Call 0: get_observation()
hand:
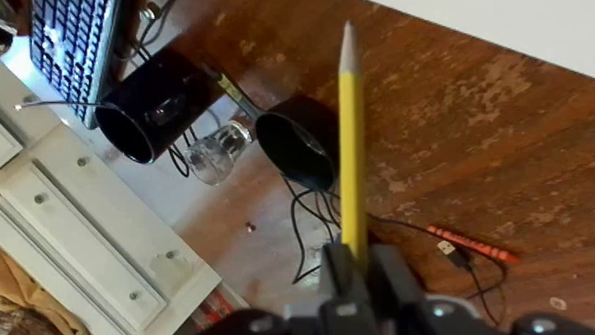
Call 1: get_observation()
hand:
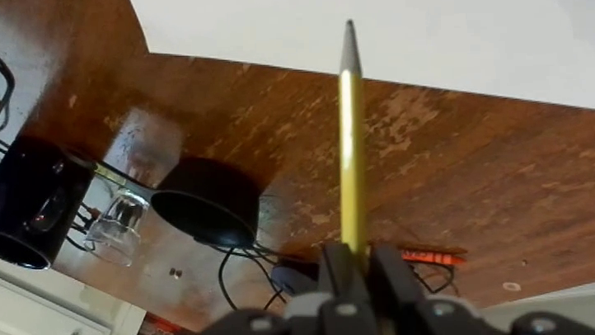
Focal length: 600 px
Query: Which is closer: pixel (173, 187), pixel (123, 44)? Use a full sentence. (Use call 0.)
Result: For pixel (173, 187) versus pixel (123, 44), closer to the camera is pixel (123, 44).
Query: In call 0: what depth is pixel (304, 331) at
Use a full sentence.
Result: In camera coordinates, pixel (304, 331) has a depth of 12.5 centimeters.
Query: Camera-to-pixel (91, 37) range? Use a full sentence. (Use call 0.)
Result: Looking through the camera, pixel (91, 37) is about 66.6 centimeters away.
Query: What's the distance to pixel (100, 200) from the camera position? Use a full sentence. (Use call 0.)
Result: Pixel (100, 200) is at a depth of 189.3 centimeters.
